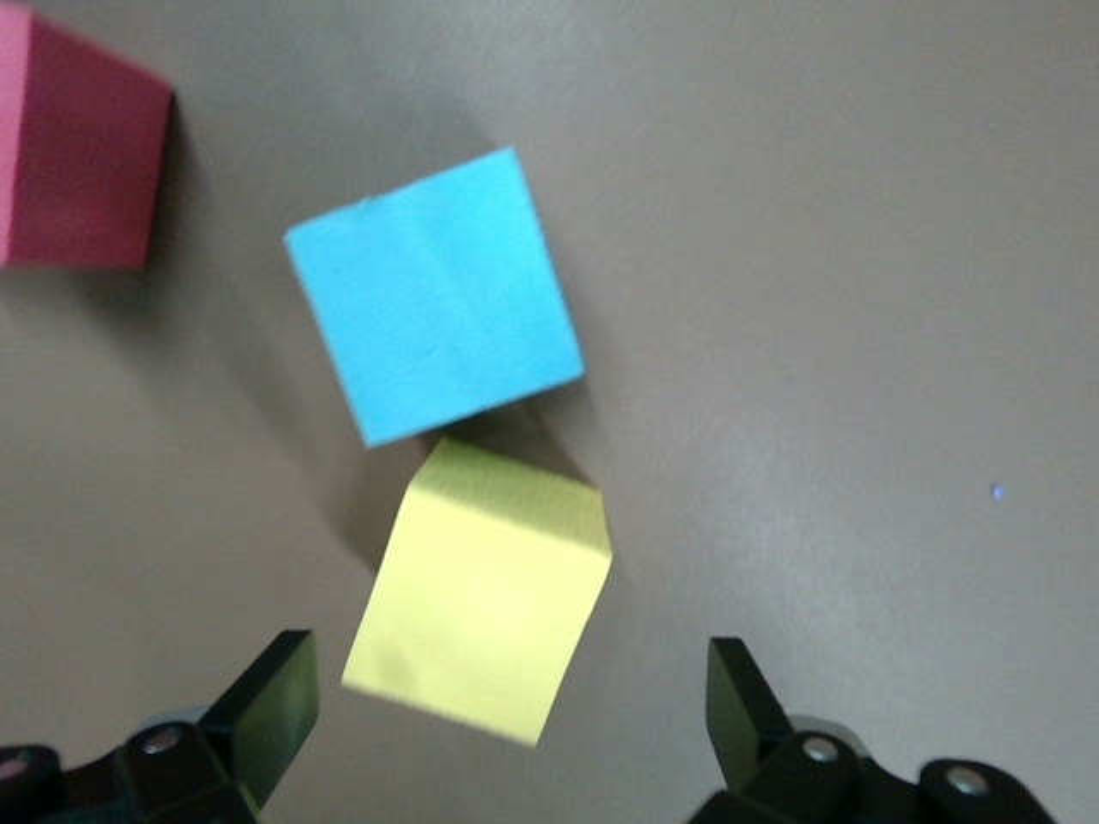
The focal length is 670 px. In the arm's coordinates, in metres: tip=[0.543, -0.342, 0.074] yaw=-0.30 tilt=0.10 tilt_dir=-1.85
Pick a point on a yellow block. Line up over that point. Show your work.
Yellow block: at (498, 557)
Where the gripper would land: (517, 632)
Gap right in the picture ≈ -0.004 m
Gap up in the picture ≈ 0.023 m
Picture right, in the arm's axes = (cos(yaw), sin(yaw)) = (cos(-0.30), sin(-0.30)) = (0.955, -0.296)
Picture up, in the arm's axes = (-sin(yaw), cos(yaw)) = (0.296, 0.955)
Move = gap right × picture right + gap up × picture up = -0.004 × (0.955, -0.296) + 0.023 × (0.296, 0.955) = (0.003, 0.023) m
New position = tip + move = (0.543, -0.342) + (0.003, 0.023) = (0.546, -0.319) m
Length of the move = √(0.003² + 0.023²) = 0.023 m
Lined up to begin with (within 0.02 m)? 0.023 ≥ 0.02, so no
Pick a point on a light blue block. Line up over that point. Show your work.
Light blue block: at (430, 282)
Where the gripper would land: (517, 632)
Gap right in the picture ≈ -0.019 m
Gap up in the picture ≈ 0.096 m
Picture right, in the arm's axes = (cos(yaw), sin(yaw)) = (cos(-0.30), sin(-0.30)) = (0.955, -0.296)
Picture up, in the arm's axes = (-sin(yaw), cos(yaw)) = (0.296, 0.955)
Move = gap right × picture right + gap up × picture up = -0.019 × (0.955, -0.296) + 0.096 × (0.296, 0.955) = (0.010, 0.097) m
New position = tip + move = (0.543, -0.342) + (0.010, 0.097) = (0.553, -0.245) m
Length of the move = √(0.010² + 0.097²) = 0.098 m
Lined up to begin with (within 0.02 m)? 0.098 ≥ 0.02, so no
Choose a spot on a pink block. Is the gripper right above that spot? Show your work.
Pink block: at (81, 112)
Where the gripper would land: (517, 632)
Gap right in the picture ≈ -0.114 m
Gap up in the picture ≈ 0.143 m
Picture right, in the arm's axes = (cos(yaw), sin(yaw)) = (cos(-0.30), sin(-0.30)) = (0.955, -0.296)
Picture up, in the arm's axes = (-sin(yaw), cos(yaw)) = (0.296, 0.955)
Move = gap right × picture right + gap up × picture up = -0.114 × (0.955, -0.296) + 0.143 × (0.296, 0.955) = (-0.067, 0.170) m
New position = tip + move = (0.543, -0.342) + (-0.067, 0.170) = (0.476, -0.172) m
Length of the move = √((-0.067)² + 0.170²) = 0.183 m
Lined up (within 0.02 m)? 0.183 ≥ 0.02, so no
